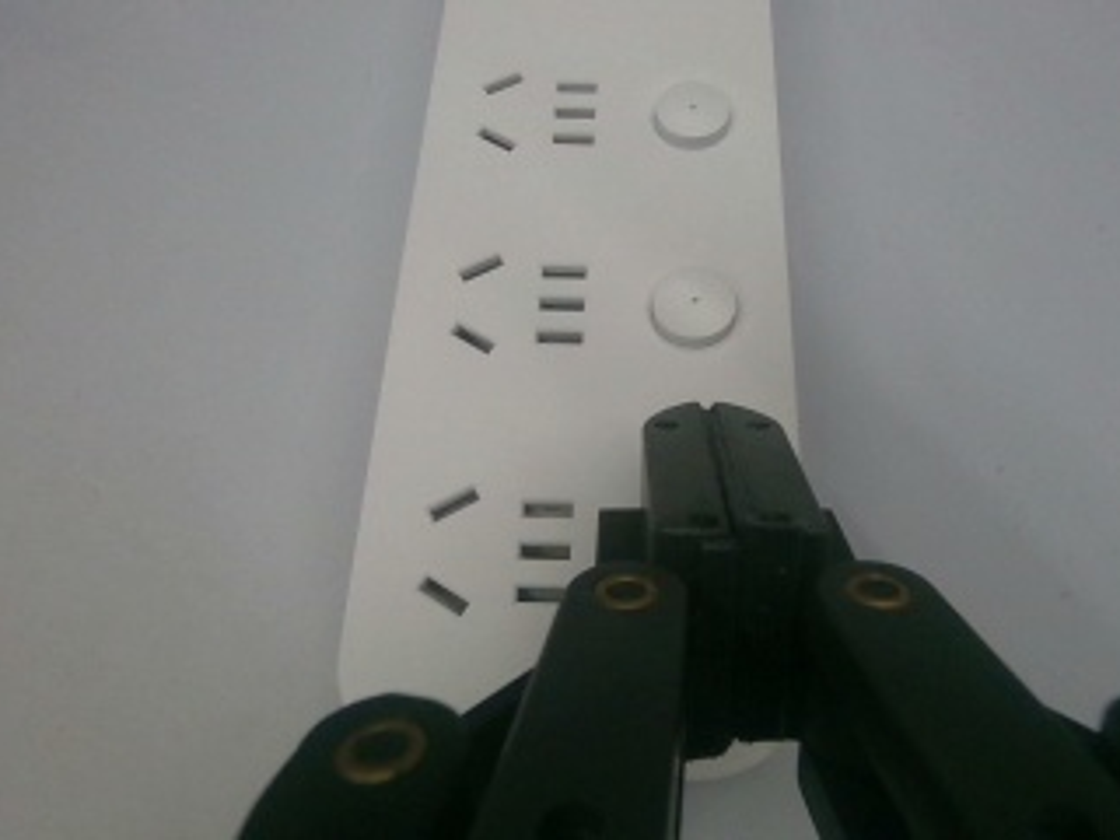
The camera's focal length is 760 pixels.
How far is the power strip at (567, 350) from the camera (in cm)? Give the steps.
Physical size ≈ 6.6 cm
Edges: (395, 324), (792, 386)
Size in the image = √((792 − 395)² + (386 − 324)²) = 402 px
Distance from the camera = focal length × physical size / size in the image = 760 × 6.6 / 402 = 12.5 cm
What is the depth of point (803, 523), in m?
0.073
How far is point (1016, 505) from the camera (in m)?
0.148
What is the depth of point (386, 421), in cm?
12.0
